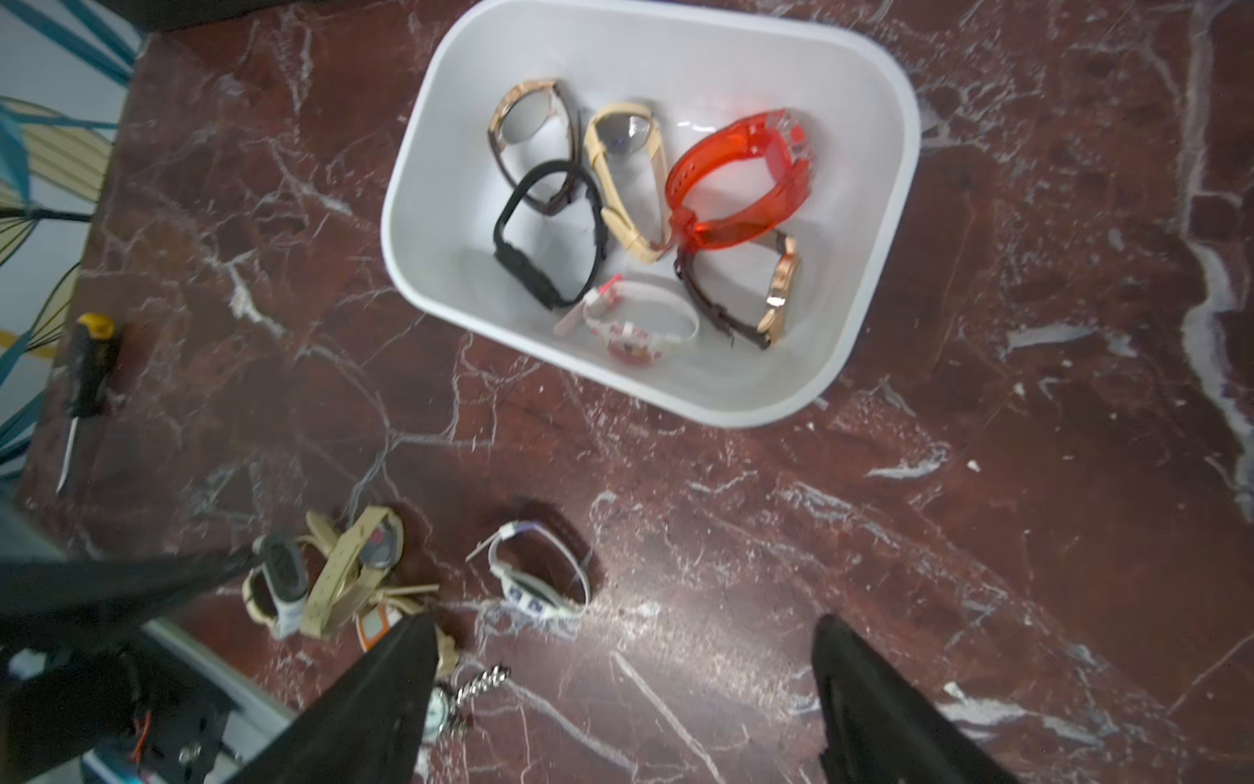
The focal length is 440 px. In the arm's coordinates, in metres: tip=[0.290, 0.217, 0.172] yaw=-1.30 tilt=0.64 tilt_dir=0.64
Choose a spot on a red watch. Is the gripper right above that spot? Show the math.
Red watch: at (768, 134)
Going straight down, the gripper lands at: (692, 520)
Offset right in the picture ≈ 0.046 m
Offset up in the picture ≈ 0.189 m
Picture right, in the arm's axes = (cos(yaw), sin(yaw)) = (cos(-1.30), sin(-1.30)) = (0.267, -0.964)
Picture up, in the arm's axes = (-sin(yaw), cos(yaw)) = (0.964, 0.267)
Move = offset right * picture right + offset up * picture up = 0.046 * (0.267, -0.964) + 0.189 * (0.964, 0.267) = (0.194, 0.006) m
Target = tip + move = (0.290, 0.217) + (0.194, 0.006) = (0.484, 0.223) m
Distance to move = sqrt(0.194^2 + 0.006^2) = 0.194 m
Lined up (within 0.02 m)? 0.194 >= 0.02, so no
